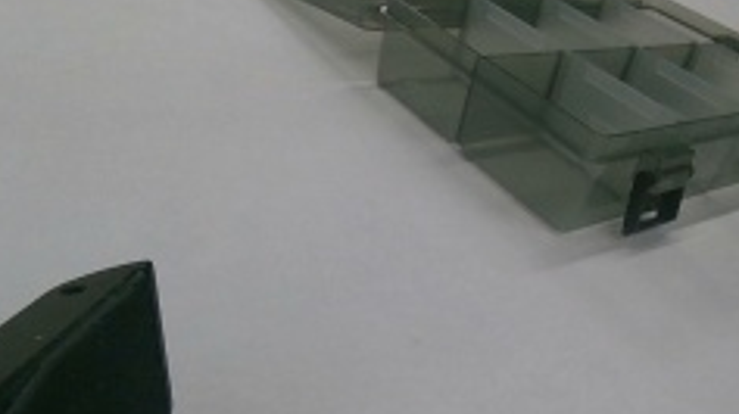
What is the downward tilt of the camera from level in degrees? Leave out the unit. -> 33
